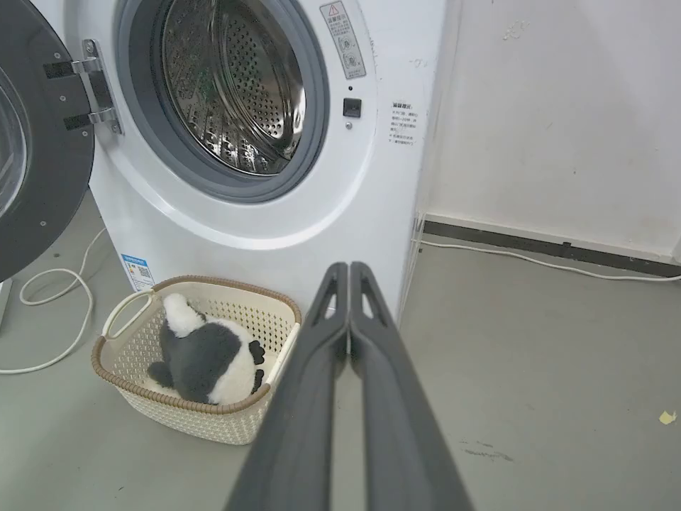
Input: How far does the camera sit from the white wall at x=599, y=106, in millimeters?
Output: The camera is separated from the white wall at x=599, y=106 by 766mm.
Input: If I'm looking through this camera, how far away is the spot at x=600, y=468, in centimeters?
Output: The spot at x=600, y=468 sits 54.2cm from the camera.
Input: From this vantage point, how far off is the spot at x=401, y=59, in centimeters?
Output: The distance between the lens and the spot at x=401, y=59 is 36.6cm.
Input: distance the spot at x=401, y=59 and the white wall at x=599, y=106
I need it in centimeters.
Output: From the spot at x=401, y=59 to the white wall at x=599, y=106 it is 66.6cm.
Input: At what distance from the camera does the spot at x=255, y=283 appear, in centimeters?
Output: From the lens, the spot at x=255, y=283 is about 64.9cm away.
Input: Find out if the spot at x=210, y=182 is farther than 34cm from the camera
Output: yep
